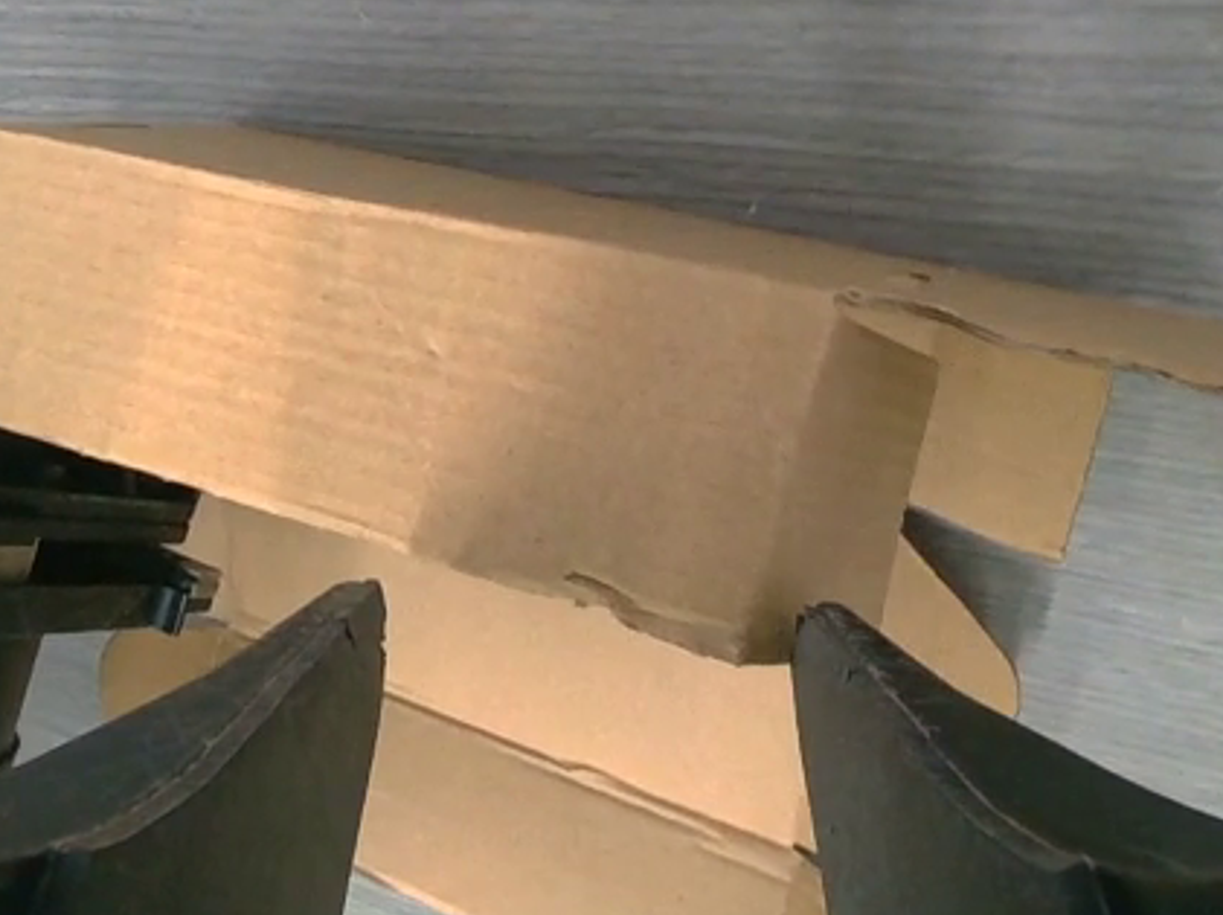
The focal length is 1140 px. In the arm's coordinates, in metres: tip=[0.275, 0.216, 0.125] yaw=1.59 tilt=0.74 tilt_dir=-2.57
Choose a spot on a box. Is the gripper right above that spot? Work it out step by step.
Box: at (611, 437)
Spot straight below the gripper: (595, 610)
Error right in the image ~ 0.000 m
Error up in the image ~ 0.023 m
Image right, in the arm's axes = (cos(yaw), sin(yaw)) = (cos(1.59), sin(1.59)) = (-0.019, 1.000)
Image up, in the arm's axes = (-sin(yaw), cos(yaw)) = (-1.000, -0.019)
Move = error right * image right + error up * image up = 0.000 * (-0.019, 1.000) + 0.023 * (-1.000, -0.019) = (-0.023, 0.000) m
Goal = tip + move = (0.275, 0.216) + (-0.023, 0.000) = (0.252, 0.216) m
Length of the move = sqrt((-0.023)**2 + 0.000**2) = 0.023 m
Lined up (within 0.02 m)? 0.023 >= 0.02, so no
